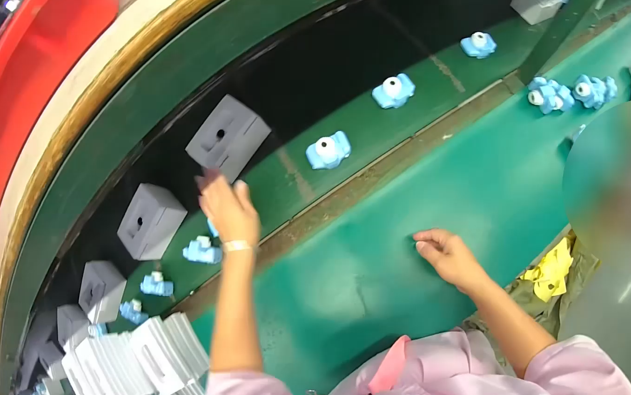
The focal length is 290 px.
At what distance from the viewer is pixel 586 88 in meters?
0.419

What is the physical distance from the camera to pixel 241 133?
1.768 ft

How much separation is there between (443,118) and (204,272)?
24.41 inches

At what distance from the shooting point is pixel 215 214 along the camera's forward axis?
1.417 ft

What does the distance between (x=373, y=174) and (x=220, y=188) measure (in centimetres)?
28.7

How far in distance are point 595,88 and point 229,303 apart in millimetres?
910

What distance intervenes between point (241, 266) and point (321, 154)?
264 mm

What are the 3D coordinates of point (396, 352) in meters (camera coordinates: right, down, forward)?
(0.119, 0.237, 0.380)

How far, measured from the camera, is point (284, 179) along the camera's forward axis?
592mm

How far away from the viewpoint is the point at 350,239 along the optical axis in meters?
0.521

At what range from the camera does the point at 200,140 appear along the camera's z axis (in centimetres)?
54.3

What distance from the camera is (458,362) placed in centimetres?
32.7

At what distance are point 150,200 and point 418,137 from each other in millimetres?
584

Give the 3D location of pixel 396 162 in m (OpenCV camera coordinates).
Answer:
(0.156, -0.069, 0.538)

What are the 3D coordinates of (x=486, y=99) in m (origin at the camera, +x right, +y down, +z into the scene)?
(0.367, -0.224, 0.520)

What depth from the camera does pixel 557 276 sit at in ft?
2.018

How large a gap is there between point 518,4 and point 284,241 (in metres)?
0.902

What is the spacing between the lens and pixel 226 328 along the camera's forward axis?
356 millimetres
